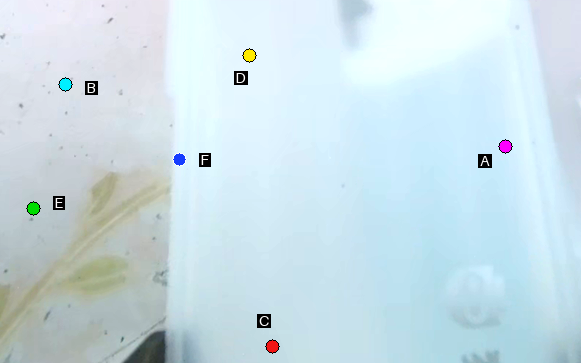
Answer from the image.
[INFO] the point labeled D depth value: 10 cm.
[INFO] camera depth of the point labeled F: 10 cm.
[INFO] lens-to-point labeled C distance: 9 cm.
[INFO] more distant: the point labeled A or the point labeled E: The point labeled E.
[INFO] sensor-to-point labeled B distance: 25 cm.
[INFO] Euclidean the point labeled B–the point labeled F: 17 cm.
